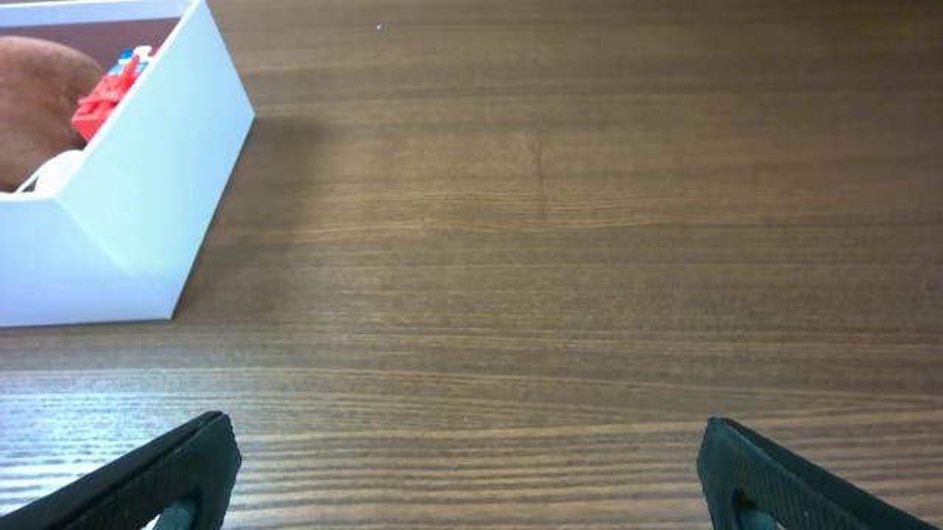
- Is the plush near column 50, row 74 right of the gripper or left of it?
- left
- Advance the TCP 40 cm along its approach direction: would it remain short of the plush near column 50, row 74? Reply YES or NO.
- NO
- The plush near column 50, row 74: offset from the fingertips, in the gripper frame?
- left 24.8 cm, up 5.7 cm, forward 22.7 cm
